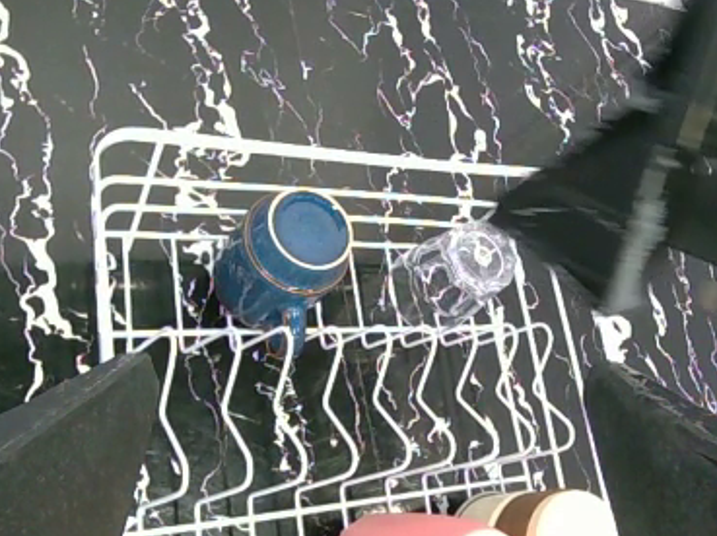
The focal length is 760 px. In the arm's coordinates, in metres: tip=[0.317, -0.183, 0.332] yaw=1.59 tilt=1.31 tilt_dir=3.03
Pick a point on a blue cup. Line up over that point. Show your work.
Blue cup: at (280, 263)
Where the gripper would land: (104, 527)
Error right in the image ≈ 0.055 m
Error up in the image ≈ 0.129 m
Image right, in the arm's axes = (cos(yaw), sin(yaw)) = (cos(1.59), sin(1.59)) = (-0.019, 1.000)
Image up, in the arm's axes = (-sin(yaw), cos(yaw)) = (-1.000, -0.019)
Move = error right · image right + error up · image up = 0.055 · (-0.019, 1.000) + 0.129 · (-1.000, -0.019) = (-0.130, 0.053) m
Target = tip + move = (0.317, -0.183) + (-0.130, 0.053) = (0.187, -0.130) m
Length of the move = √((-0.130)² + 0.053²) = 0.140 m
Lined up to begin with (within 0.02 m)? 0.140 ≥ 0.02, so no
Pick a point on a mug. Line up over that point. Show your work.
Mug: at (564, 531)
Where the gripper would land: (104, 527)
Error right in the image ≈ 0.226 m
Error up in the image ≈ 0.002 m
Image right, in the arm's axes = (cos(yaw), sin(yaw)) = (cos(1.59), sin(1.59)) = (-0.019, 1.000)
Image up, in the arm's axes = (-sin(yaw), cos(yaw)) = (-1.000, -0.019)
Move = error right · image right + error up · image up = 0.226 · (-0.019, 1.000) + 0.002 · (-1.000, -0.019) = (-0.006, 0.226) m
Target = tip + move = (0.317, -0.183) + (-0.006, 0.226) = (0.311, 0.043) m
Length of the move = √((-0.006)² + 0.226²) = 0.226 m
Lined up to begin with (within 0.02 m)? 0.226 ≥ 0.02, so no
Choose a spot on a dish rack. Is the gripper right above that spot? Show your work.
Dish rack: at (397, 414)
Where the gripper would land: (104, 527)
Error right in the image ≈ 0.180 m
Error up in the image ≈ 0.085 m
Image right, in the arm's axes = (cos(yaw), sin(yaw)) = (cos(1.59), sin(1.59)) = (-0.019, 1.000)
Image up, in the arm's axes = (-sin(yaw), cos(yaw)) = (-1.000, -0.019)
Move = error right · image right + error up · image up = 0.180 · (-0.019, 1.000) + 0.085 · (-1.000, -0.019) = (-0.088, 0.178) m
Target = tip + move = (0.317, -0.183) + (-0.088, 0.178) = (0.229, -0.005) m
Length of the move = √((-0.088)² + 0.178²) = 0.199 m
Lined up (within 0.02 m)? 0.199 ≥ 0.02, so no
